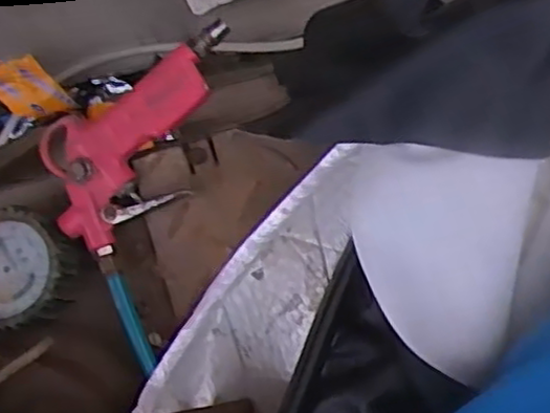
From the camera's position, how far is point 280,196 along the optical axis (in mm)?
441

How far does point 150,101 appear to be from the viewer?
43.4cm

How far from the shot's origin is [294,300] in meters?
0.417

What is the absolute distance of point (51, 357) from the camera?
437mm

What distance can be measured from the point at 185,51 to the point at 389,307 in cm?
19.0

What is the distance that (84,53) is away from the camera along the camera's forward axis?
3.210ft

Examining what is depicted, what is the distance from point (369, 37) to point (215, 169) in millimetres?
120

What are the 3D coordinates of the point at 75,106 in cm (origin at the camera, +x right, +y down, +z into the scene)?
(-25.7, -12.9, 97.2)

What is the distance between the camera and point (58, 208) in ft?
1.466

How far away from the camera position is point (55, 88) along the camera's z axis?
37.36 inches

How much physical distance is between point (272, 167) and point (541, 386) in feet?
0.656

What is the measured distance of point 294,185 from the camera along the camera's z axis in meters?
0.435

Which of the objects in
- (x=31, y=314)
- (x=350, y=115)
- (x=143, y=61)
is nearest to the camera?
(x=350, y=115)

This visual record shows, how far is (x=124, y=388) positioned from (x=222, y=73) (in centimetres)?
66.9

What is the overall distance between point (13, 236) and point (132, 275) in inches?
2.81

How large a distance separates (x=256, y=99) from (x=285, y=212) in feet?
2.122

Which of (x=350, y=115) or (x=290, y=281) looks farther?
(x=290, y=281)

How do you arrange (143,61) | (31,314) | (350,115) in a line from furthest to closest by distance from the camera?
(143,61) > (31,314) > (350,115)

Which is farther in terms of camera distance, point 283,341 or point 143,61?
point 143,61

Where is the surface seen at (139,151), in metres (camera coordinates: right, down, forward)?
(-0.080, -0.033, 0.444)

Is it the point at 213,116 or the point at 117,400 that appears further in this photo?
the point at 213,116

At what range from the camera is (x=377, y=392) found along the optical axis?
1.143 ft

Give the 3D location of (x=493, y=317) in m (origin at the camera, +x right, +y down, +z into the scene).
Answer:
(0.103, 0.052, 0.348)
